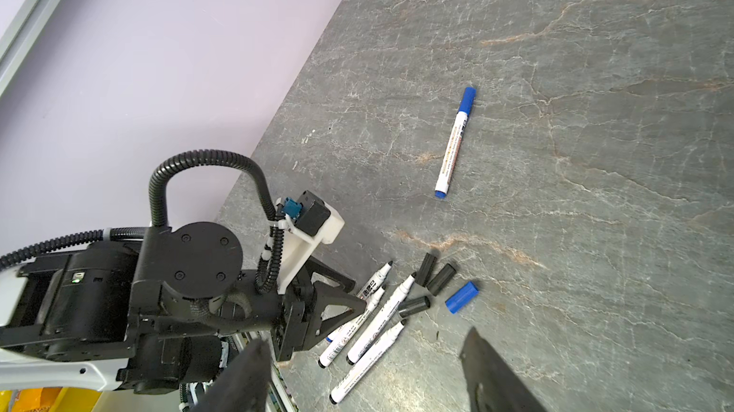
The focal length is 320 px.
Input: Compute the distance along the gripper's forward axis from the finger tips to the blue cap at (458,300). No need to be exact.
Output: 17 centimeters
Input: How long is a straight line from the fingertips to the blue pen? No need to be exact.
Output: 33 centimeters
Input: Estimate the left/right move needed to align the gripper with the blue cap at (458,300). No need to be exact.
Output: Right: 10 centimeters
